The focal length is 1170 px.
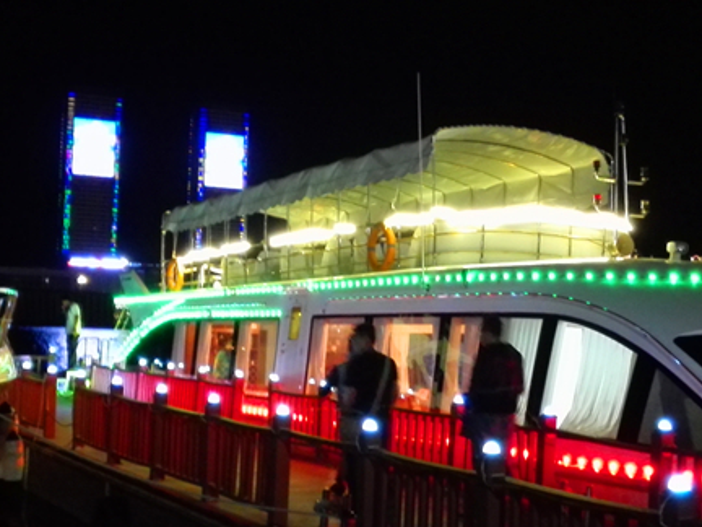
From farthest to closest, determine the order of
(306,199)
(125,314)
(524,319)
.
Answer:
(125,314) → (306,199) → (524,319)

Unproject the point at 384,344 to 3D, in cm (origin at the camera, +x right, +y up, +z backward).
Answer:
(42, -102, -1474)

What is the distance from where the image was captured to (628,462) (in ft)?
31.1

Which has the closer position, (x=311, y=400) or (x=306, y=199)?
(x=311, y=400)

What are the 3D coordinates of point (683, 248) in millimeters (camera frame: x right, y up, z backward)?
(3557, 167, -12423)

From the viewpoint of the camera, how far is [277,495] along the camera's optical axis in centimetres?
944

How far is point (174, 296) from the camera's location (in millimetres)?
22345

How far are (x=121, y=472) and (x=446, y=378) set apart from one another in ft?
12.3

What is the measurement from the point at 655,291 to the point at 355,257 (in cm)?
841

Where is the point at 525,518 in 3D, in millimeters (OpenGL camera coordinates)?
(987, -1437, -6528)

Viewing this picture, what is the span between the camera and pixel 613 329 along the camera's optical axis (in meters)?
10.1

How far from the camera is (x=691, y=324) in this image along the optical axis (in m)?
9.65

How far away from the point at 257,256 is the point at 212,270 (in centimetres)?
258

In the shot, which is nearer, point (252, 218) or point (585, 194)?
point (585, 194)

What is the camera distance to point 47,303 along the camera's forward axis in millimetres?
58536

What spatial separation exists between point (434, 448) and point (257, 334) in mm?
7558

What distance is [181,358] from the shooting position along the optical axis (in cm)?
2160

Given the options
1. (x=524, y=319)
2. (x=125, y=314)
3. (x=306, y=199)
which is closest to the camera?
(x=524, y=319)

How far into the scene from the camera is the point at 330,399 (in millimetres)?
13882

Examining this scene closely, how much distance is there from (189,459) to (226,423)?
124 cm

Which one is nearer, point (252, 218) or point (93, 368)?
point (93, 368)

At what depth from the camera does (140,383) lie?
1715 centimetres

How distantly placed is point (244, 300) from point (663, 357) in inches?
398
